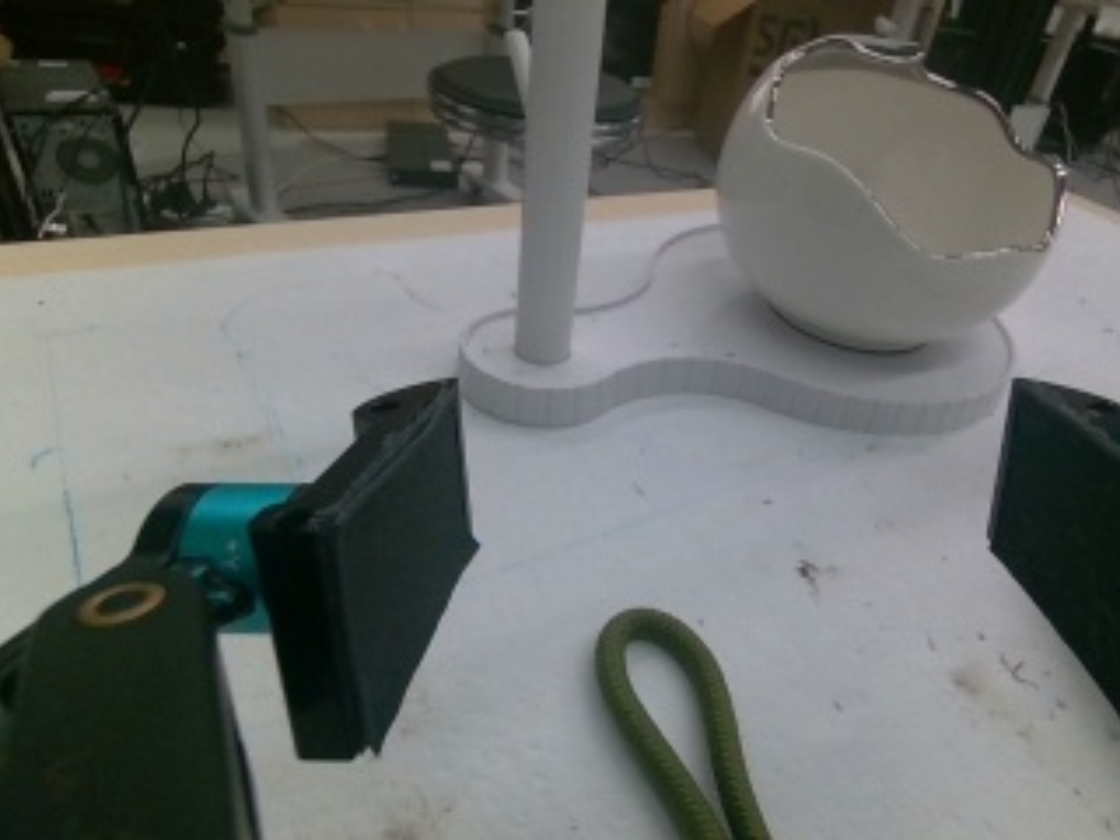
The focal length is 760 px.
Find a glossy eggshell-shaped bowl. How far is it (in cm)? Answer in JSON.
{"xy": [925, 253], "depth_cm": 25.5}
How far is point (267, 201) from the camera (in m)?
1.617
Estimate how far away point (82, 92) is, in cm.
127.2
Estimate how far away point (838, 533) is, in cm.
23.6
